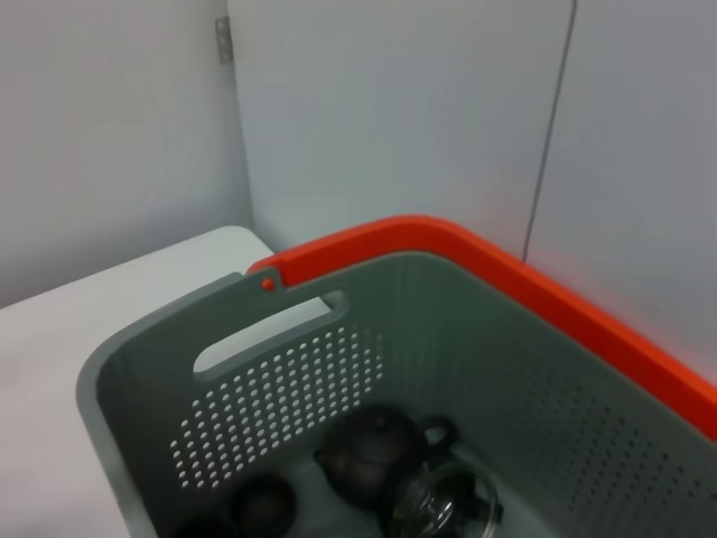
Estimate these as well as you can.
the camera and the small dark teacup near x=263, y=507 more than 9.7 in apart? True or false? True.
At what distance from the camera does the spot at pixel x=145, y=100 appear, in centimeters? About 67.1 cm from the camera.
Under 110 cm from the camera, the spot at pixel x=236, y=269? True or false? True.
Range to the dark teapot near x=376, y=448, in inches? It's about 19.2 in away.
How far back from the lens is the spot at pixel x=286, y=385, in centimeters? About 47.7 cm.
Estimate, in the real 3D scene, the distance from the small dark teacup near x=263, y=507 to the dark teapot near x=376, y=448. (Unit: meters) ~0.092 m
